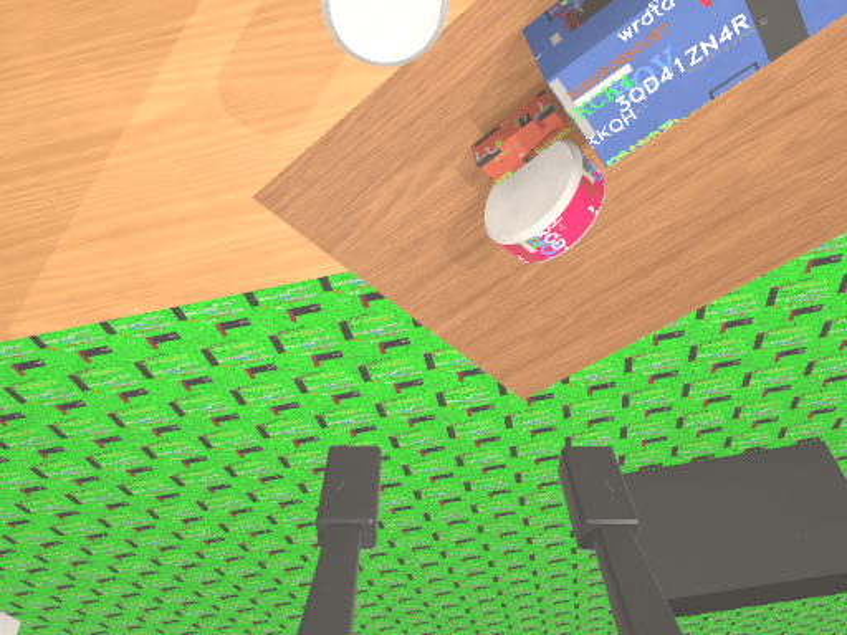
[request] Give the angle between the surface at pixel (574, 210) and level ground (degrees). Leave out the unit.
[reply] 30
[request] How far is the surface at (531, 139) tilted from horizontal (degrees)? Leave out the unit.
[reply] 0
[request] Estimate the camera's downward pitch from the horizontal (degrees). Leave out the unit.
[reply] 43
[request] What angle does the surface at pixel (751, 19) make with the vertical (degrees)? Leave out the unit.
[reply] 90
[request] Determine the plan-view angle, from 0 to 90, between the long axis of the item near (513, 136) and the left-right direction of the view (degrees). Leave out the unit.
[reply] 41
